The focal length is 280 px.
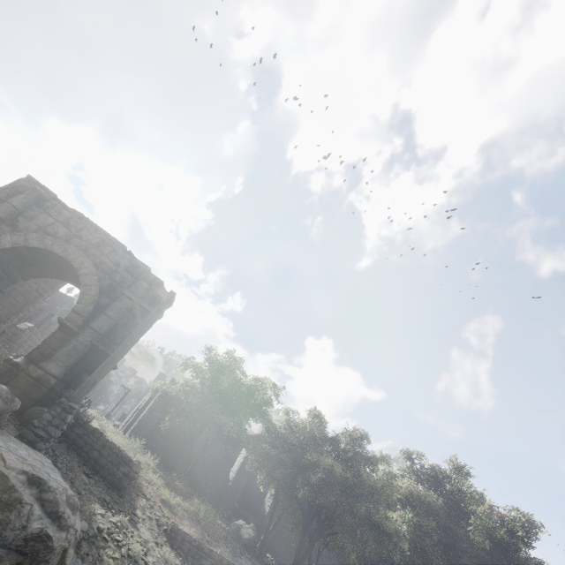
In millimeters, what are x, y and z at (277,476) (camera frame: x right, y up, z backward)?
(-285, -11382, -16594)

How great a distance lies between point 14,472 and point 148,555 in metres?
4.93

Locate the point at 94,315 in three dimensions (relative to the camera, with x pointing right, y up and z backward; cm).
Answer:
(-715, -126, -1072)

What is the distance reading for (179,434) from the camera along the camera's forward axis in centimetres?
2484

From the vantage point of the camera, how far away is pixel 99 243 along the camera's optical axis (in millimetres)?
11898

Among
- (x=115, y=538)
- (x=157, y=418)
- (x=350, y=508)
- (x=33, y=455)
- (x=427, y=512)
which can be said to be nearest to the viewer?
(x=33, y=455)

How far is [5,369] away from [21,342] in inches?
752

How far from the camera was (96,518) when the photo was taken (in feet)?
23.7

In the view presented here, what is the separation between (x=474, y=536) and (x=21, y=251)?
3067cm

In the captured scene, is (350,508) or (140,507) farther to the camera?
(350,508)

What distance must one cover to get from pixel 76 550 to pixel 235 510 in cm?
2431

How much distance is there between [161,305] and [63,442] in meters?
5.74

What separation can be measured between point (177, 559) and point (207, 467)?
1899 cm

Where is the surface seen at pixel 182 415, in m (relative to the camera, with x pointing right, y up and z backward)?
(-6.48, -8.59, -18.27)

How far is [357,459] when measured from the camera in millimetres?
15828

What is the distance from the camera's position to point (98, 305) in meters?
10.9

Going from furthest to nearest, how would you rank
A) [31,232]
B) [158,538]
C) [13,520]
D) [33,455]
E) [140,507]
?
[31,232] → [140,507] → [158,538] → [33,455] → [13,520]

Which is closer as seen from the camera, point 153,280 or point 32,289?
point 153,280

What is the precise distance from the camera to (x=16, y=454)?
17.1ft

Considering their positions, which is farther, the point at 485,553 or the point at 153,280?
the point at 485,553

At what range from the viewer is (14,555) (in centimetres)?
430

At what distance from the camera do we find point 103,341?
1052cm

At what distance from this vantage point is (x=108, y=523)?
7.27 metres
